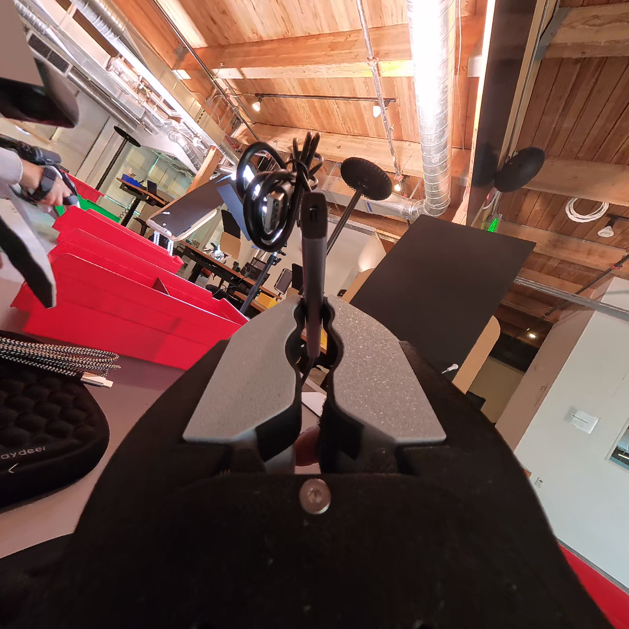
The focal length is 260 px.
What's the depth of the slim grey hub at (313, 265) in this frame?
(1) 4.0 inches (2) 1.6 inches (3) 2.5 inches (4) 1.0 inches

1

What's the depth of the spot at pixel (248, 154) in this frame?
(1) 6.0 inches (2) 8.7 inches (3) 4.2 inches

3

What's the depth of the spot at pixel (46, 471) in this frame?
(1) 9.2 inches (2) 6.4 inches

2

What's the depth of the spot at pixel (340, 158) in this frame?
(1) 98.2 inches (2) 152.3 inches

2

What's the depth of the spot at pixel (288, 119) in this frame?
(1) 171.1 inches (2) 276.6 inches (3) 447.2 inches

1

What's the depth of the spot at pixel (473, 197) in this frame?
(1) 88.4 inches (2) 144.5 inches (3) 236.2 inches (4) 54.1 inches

1

